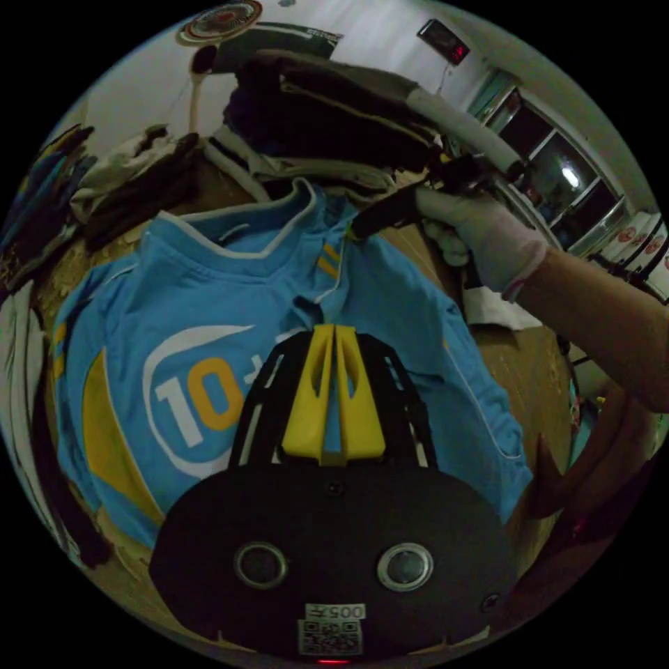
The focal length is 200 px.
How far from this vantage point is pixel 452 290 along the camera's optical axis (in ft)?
1.133

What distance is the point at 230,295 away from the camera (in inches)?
7.33

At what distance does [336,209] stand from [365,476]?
0.335 metres

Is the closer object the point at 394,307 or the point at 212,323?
the point at 212,323

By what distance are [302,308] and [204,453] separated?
16.5cm

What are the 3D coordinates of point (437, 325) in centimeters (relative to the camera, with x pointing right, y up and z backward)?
(14.6, 2.0, -26.4)

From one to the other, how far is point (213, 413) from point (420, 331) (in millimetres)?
255

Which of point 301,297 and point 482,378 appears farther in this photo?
point 482,378

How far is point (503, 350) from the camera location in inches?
14.01

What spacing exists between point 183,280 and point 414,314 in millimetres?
288

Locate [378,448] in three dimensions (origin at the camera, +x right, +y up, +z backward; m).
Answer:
(0.015, -0.038, -0.062)

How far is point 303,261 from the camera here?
0.233m

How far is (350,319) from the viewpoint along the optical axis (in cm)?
22.0

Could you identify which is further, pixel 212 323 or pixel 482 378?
pixel 482 378

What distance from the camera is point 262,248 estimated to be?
8.53 inches

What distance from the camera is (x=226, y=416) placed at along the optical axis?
14.9 centimetres

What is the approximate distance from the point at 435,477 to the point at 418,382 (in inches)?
7.20

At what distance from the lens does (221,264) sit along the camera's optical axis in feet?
0.612

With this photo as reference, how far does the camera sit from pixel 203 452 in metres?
0.131

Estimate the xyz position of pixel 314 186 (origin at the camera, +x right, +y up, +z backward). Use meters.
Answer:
(-0.033, 0.220, -0.230)

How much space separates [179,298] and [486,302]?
45.7 centimetres
